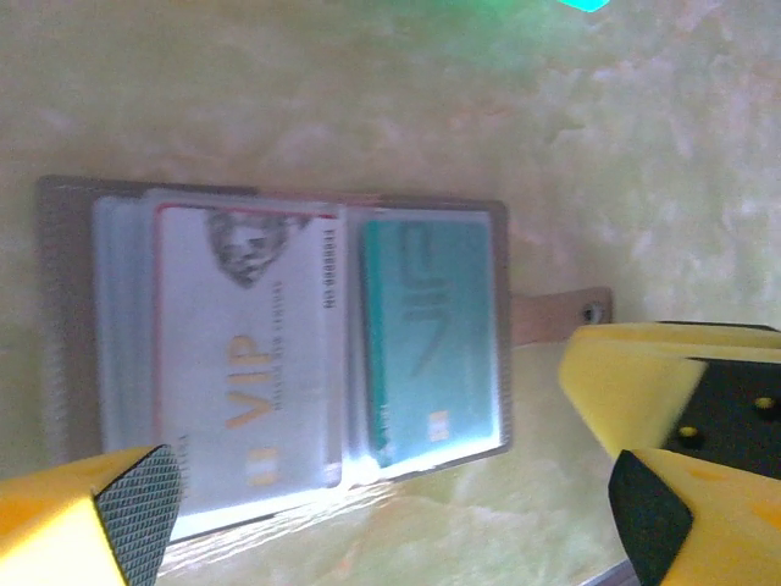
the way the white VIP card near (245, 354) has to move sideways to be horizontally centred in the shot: right.
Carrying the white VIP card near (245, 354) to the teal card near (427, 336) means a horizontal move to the right in the frame.
